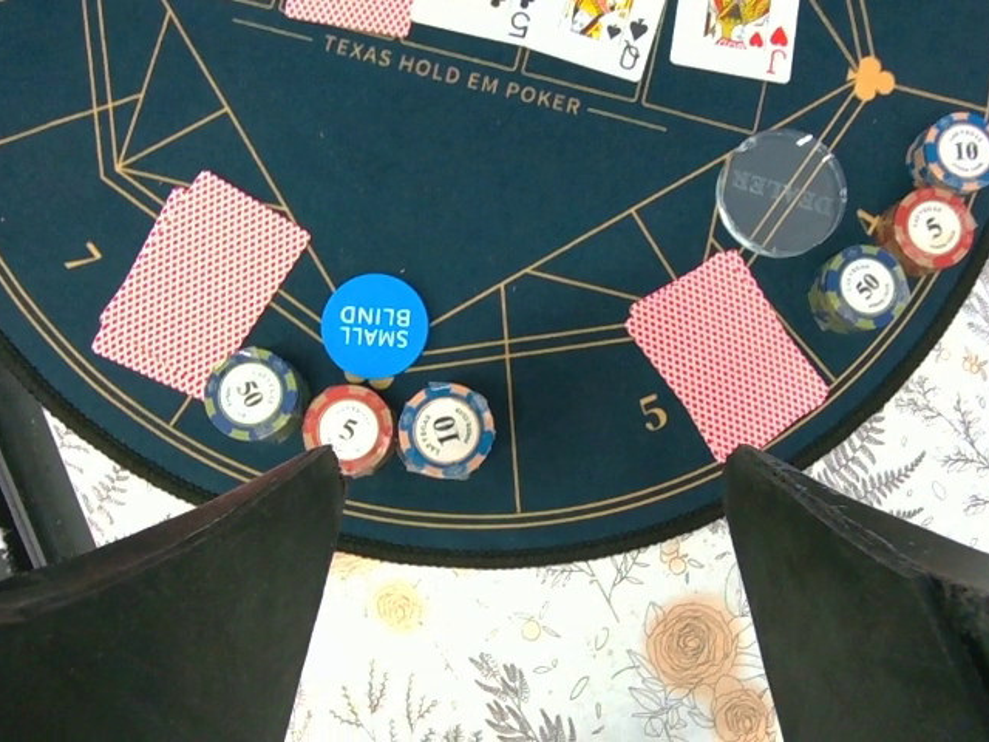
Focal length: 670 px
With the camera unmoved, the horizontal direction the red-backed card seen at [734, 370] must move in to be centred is left.
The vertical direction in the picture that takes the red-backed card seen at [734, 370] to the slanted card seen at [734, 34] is up.
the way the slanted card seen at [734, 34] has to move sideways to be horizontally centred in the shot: left.
